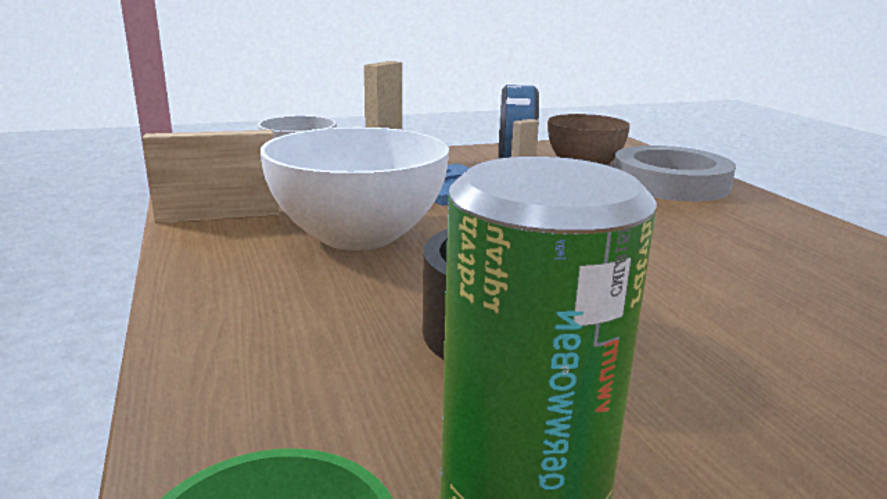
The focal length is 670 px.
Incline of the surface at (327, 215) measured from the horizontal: 65°
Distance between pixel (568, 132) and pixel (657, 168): 103 millimeters
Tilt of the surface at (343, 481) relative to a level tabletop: 77°
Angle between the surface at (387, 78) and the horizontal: 90°
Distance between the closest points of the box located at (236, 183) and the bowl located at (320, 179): 14 millimeters
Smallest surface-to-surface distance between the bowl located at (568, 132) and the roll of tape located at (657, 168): 7 millimeters
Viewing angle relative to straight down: 67°
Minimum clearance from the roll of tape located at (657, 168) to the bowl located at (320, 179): 206 millimeters
